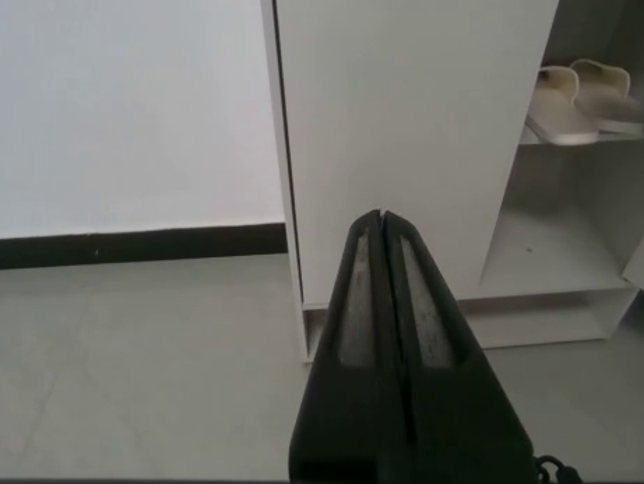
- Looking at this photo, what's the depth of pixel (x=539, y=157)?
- 0.902 meters.
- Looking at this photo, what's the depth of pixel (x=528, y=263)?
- 0.763 meters.
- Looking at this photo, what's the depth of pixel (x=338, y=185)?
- 0.556 meters.
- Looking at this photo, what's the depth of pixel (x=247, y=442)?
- 0.729 meters.
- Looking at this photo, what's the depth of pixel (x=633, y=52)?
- 0.701 meters.
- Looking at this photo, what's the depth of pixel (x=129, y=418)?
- 0.767 meters.
